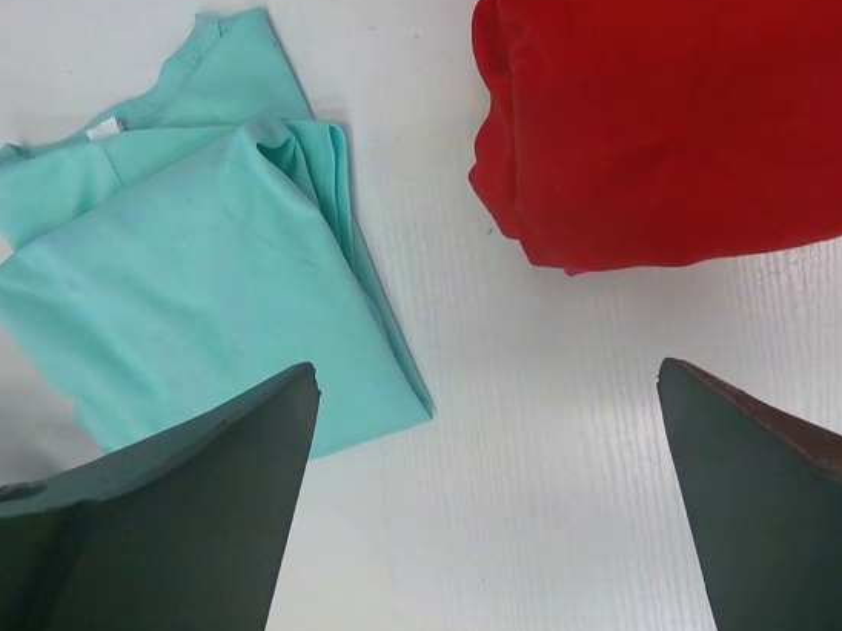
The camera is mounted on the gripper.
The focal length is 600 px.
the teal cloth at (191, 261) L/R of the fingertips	left
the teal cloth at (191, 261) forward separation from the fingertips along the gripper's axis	12.9 cm
